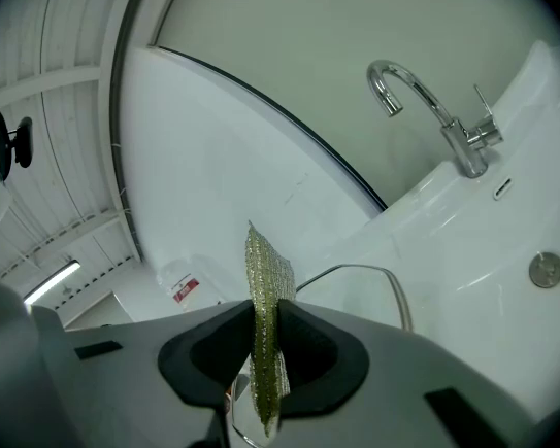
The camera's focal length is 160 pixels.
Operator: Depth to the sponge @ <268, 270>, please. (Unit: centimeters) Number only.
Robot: 9.8
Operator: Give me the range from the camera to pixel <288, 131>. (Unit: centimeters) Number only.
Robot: 39.7
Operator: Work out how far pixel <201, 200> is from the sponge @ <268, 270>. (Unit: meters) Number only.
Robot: 0.691
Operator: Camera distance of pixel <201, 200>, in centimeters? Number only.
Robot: 67.0
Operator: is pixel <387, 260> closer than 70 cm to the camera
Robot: yes
